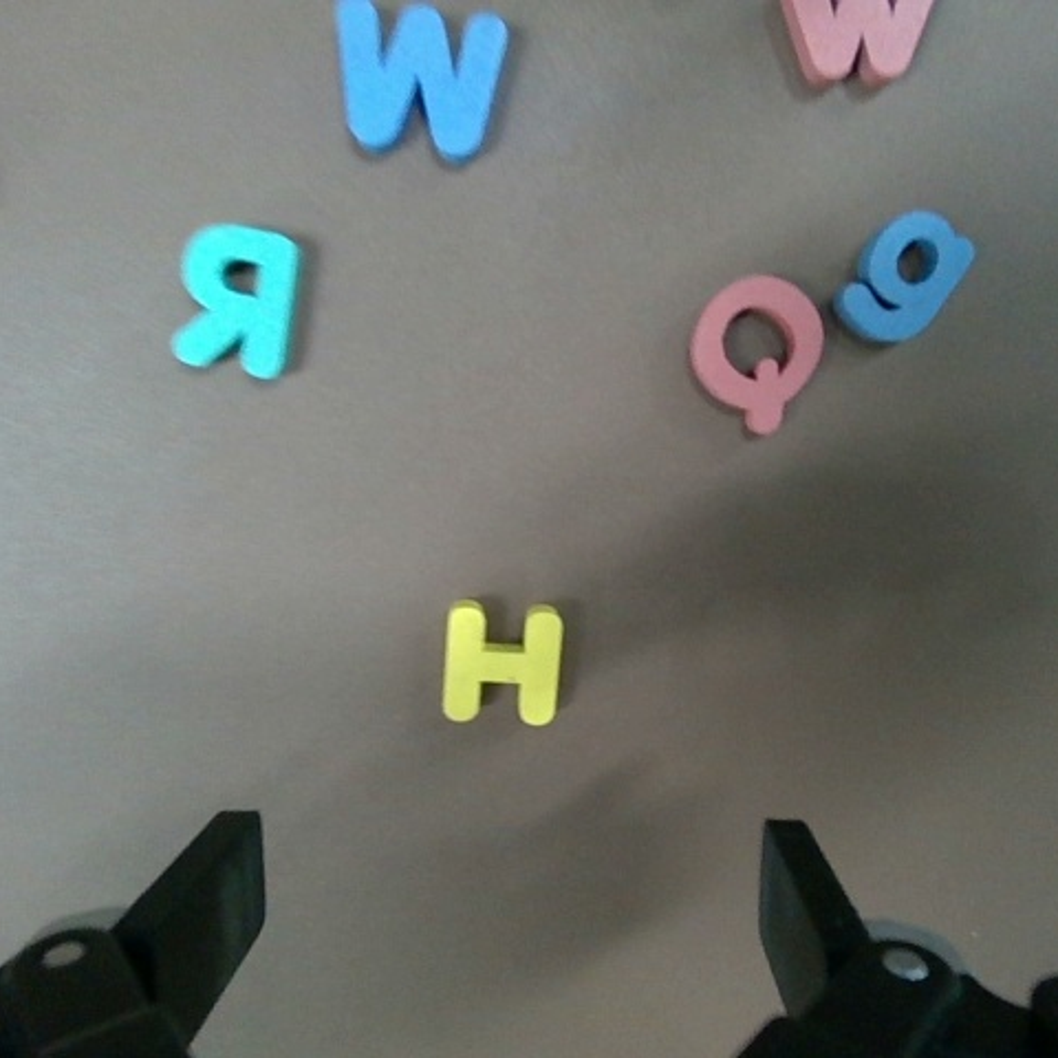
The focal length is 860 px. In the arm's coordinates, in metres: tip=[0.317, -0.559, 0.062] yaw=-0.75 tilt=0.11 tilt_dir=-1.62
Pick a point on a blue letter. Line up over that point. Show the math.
Blue letter: pixel (380, 82)
Spot straight below the gripper: (510, 721)
Gap right in the picture ≈ -0.026 m
Gap up in the picture ≈ 0.159 m
Picture right, in the arm's axes = (cos(yaw), sin(yaw)) = (cos(-0.75), sin(-0.75)) = (0.732, -0.682)
Picture up, in the arm's axes = (-sin(yaw), cos(yaw)) = (0.682, 0.732)
Move = gap right * picture right + gap up * picture up = -0.026 * (0.732, -0.682) + 0.159 * (0.682, 0.732) = (0.089, 0.134) m
Goal = tip + move = (0.317, -0.559) + (0.089, 0.134) = (0.406, -0.425) m
Length of the move = sqrt(0.089^2 + 0.134^2) = 0.161 m
Already lined up (within 0.02 m)? 0.161 >= 0.02, so no
